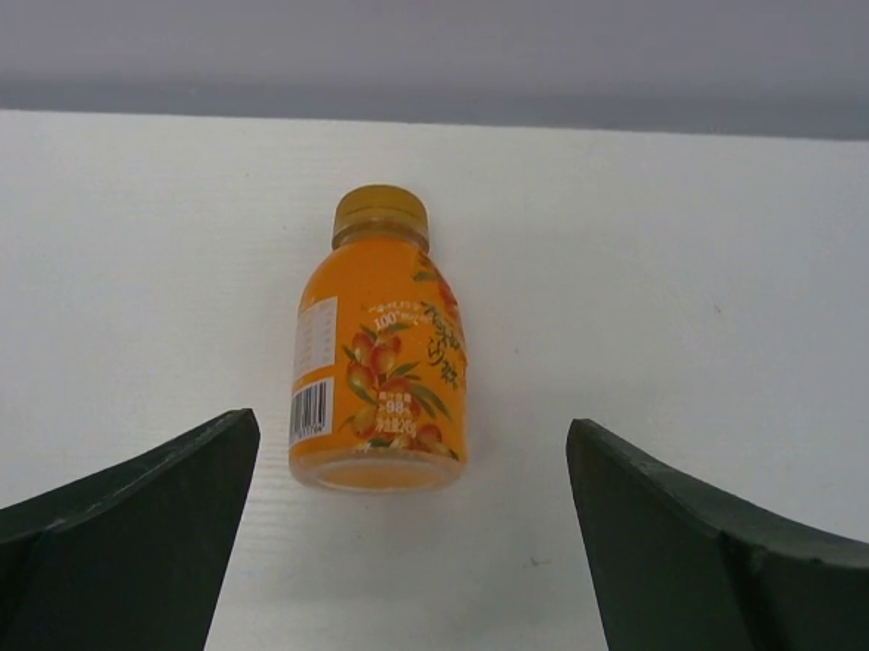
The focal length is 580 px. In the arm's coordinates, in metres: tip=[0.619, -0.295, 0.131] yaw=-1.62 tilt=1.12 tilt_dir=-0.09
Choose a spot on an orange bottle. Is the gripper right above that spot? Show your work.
Orange bottle: at (379, 385)
Where the gripper would land: (404, 440)
Offset right in the picture ≈ -0.009 m
Offset up in the picture ≈ 0.018 m
Picture right, in the arm's axes = (cos(yaw), sin(yaw)) = (cos(-1.62), sin(-1.62)) = (-0.049, -0.999)
Picture up, in the arm's axes = (-sin(yaw), cos(yaw)) = (0.999, -0.049)
Move = offset right × picture right + offset up × picture up = -0.009 × (-0.049, -0.999) + 0.018 × (0.999, -0.049) = (0.018, 0.008) m
Target = tip + move = (0.619, -0.295) + (0.018, 0.008) = (0.637, -0.287) m
Distance to move = √(0.018² + 0.008²) = 0.01970 m
Lined up (within 0.02 m)? 0.01970 < 0.02, so yes
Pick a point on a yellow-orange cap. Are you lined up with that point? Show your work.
Yellow-orange cap: at (393, 206)
Where the gripper would land: (404, 440)
Offset right in the picture ≈ -0.006 m
Offset up in the picture ≈ 0.097 m
Picture right, in the arm's axes = (cos(yaw), sin(yaw)) = (cos(-1.62), sin(-1.62)) = (-0.049, -0.999)
Picture up, in the arm's axes = (-sin(yaw), cos(yaw)) = (0.999, -0.049)
Move = offset right × picture right + offset up × picture up = -0.006 × (-0.049, -0.999) + 0.097 × (0.999, -0.049) = (0.097, 0.001) m
Target = tip + move = (0.619, -0.295) + (0.097, 0.001) = (0.716, -0.294) m
Distance to move = √(0.097² + 0.001²) = 0.097 m
Lined up (within 0.02 m)? 0.097 ≥ 0.02, so no
